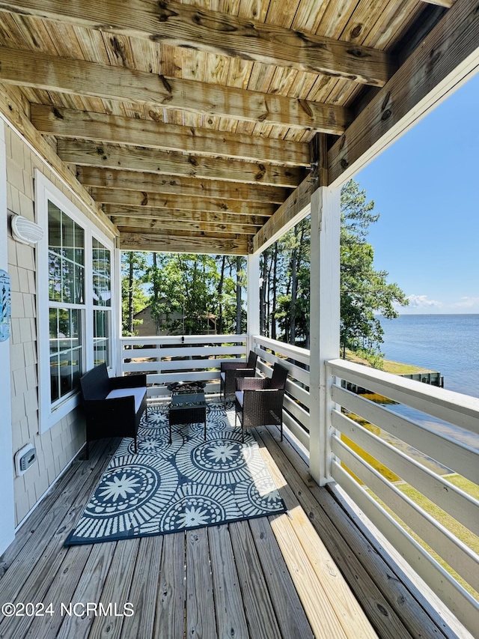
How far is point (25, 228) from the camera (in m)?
1.84
